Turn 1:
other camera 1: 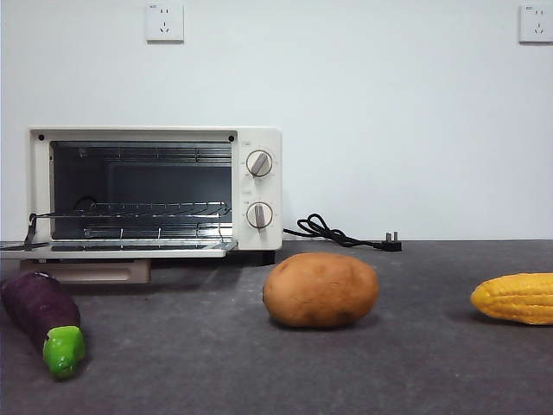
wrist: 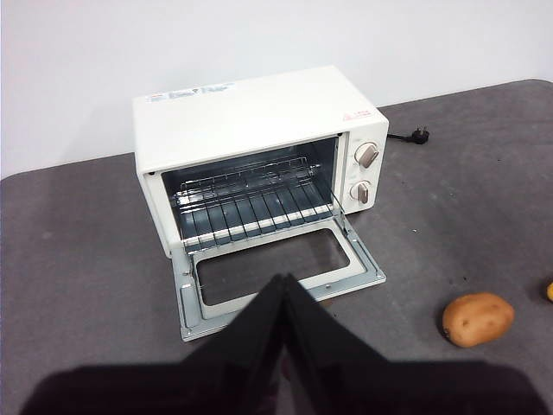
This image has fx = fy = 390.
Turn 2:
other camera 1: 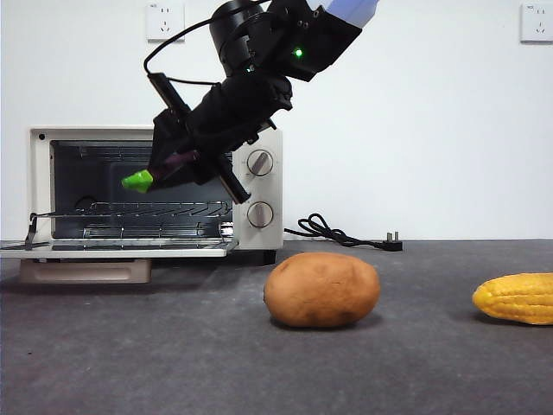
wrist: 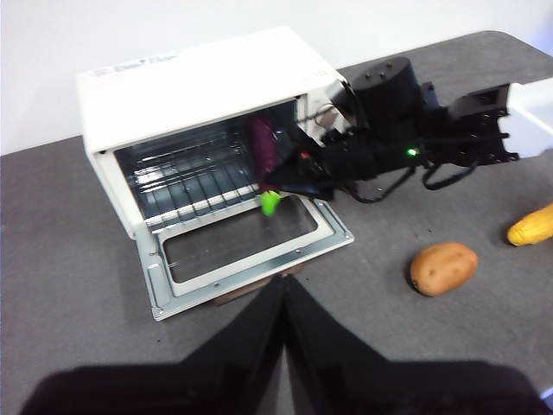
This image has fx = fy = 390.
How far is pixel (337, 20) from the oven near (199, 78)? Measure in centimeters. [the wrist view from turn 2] 47.4 cm.
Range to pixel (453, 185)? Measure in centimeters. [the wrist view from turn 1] 77.0 cm.
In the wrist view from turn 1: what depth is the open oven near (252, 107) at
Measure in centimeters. 60.2 cm.
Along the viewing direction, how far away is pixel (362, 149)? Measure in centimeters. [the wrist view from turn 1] 58.5 cm.
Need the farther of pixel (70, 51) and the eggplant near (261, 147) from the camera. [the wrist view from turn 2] Pixel (70, 51).
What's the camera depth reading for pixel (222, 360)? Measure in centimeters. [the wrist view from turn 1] 7.9 cm.
